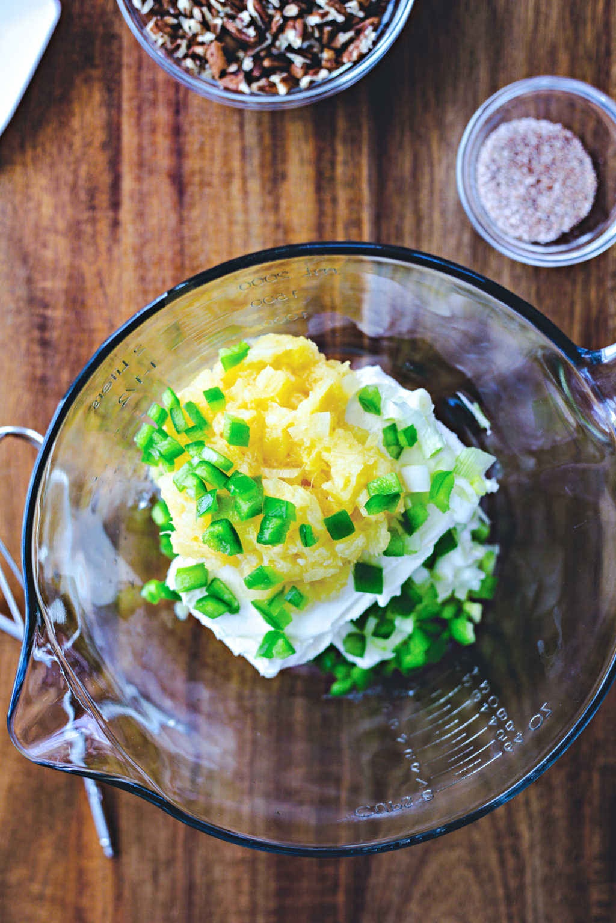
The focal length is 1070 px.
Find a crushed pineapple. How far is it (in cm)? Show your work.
Position in the image: (290, 463)
Edge pixels: (270, 334), (310, 598)
Span in the image = sqrt((310 - 270)^2 + (598 - 334)^2) = 267 px
Real span: about 10.0 cm
Depth = focal length * real span / span in the image = 1070 * 10.0 / 267 = 40.1 cm
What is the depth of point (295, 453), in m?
0.401
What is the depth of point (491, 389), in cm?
45.5
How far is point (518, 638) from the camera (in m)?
0.464
